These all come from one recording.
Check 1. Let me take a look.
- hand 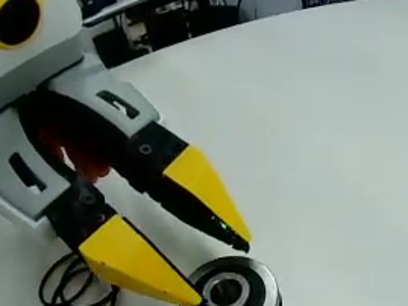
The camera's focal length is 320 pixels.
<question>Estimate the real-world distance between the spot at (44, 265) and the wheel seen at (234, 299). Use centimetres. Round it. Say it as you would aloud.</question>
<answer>Fourteen centimetres.</answer>
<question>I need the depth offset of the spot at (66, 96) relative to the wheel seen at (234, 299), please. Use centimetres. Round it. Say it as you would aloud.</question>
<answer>Three centimetres.</answer>
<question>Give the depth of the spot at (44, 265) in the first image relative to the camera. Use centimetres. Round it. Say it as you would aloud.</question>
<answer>Eighteen centimetres.</answer>
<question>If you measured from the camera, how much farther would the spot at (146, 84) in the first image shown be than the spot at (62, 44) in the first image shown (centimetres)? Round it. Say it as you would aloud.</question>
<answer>Twenty-nine centimetres.</answer>
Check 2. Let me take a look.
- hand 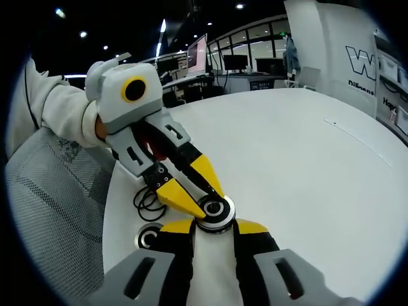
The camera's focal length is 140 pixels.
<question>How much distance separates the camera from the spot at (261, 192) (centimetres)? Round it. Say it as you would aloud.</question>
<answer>Fifteen centimetres.</answer>
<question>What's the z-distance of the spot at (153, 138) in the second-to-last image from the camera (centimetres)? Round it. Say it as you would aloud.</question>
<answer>Fourteen centimetres.</answer>
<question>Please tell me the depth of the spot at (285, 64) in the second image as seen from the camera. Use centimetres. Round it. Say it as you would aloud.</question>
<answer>One hundred seventy centimetres.</answer>
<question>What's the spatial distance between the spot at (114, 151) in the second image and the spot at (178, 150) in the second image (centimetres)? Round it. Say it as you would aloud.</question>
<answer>Seven centimetres.</answer>
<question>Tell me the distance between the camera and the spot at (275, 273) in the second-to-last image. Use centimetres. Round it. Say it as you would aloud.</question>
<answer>Fourteen centimetres.</answer>
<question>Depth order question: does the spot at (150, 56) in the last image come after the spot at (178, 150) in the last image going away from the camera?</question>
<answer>Yes.</answer>
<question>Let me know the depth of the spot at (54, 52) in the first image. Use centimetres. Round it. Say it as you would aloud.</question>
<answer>Fourteen centimetres.</answer>
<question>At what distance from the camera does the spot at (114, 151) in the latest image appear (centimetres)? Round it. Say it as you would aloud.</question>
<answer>Eleven centimetres.</answer>
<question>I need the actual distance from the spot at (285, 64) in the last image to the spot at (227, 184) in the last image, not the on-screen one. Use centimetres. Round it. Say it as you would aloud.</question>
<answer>Two hundred fifty-nine centimetres.</answer>
